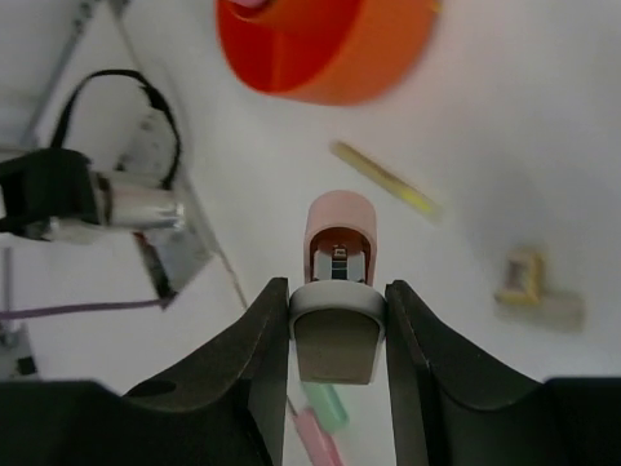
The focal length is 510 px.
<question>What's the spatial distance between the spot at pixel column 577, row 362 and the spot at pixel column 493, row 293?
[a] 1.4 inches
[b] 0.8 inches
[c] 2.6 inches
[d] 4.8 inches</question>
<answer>[c]</answer>
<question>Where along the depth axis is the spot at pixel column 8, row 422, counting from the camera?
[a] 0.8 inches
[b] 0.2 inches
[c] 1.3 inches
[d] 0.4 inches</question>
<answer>[c]</answer>
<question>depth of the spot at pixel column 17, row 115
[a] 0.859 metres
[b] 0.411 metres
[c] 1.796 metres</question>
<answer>[a]</answer>
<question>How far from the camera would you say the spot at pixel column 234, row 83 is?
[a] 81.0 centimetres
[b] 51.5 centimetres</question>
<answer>[b]</answer>
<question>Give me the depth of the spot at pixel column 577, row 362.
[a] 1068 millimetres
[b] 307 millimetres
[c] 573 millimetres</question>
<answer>[b]</answer>
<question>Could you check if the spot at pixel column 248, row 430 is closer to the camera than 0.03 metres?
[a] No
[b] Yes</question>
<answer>[a]</answer>
